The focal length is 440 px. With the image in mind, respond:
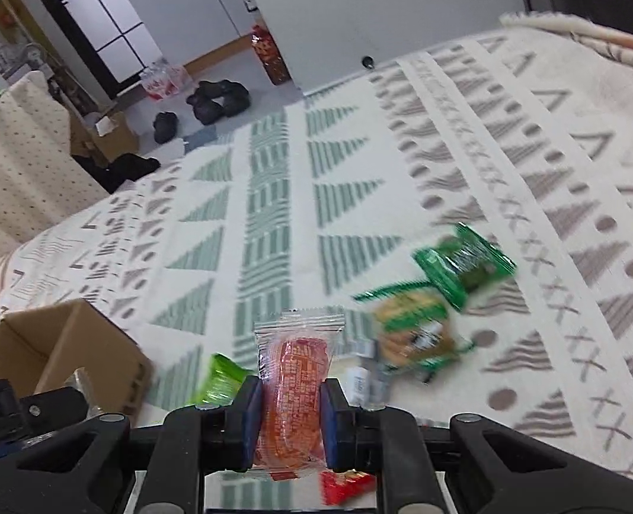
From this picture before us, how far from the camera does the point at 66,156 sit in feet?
2.997

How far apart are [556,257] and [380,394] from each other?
15.9 cm

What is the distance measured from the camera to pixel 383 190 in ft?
1.331

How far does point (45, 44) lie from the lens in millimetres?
2564

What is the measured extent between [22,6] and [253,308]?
3462 millimetres

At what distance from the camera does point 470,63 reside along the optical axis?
0.495 metres

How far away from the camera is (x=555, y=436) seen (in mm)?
205

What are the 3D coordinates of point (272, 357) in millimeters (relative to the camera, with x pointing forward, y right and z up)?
(131, -13, -30)

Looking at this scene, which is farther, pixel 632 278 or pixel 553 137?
pixel 553 137

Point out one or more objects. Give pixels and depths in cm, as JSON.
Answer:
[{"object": "orange-red packet", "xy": [293, 406], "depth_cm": 12.2}]

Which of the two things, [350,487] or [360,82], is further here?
[360,82]

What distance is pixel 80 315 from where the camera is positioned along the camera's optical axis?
0.980 feet

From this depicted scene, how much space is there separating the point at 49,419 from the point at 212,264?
30.5cm

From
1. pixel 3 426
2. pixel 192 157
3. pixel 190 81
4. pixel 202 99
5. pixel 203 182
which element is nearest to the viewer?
pixel 3 426

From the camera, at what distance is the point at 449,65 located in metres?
0.511

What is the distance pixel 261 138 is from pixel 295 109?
0.223 feet

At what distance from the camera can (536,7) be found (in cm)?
125.5

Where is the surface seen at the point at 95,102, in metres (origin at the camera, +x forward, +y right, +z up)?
(3.014, -1.710, 1.237)
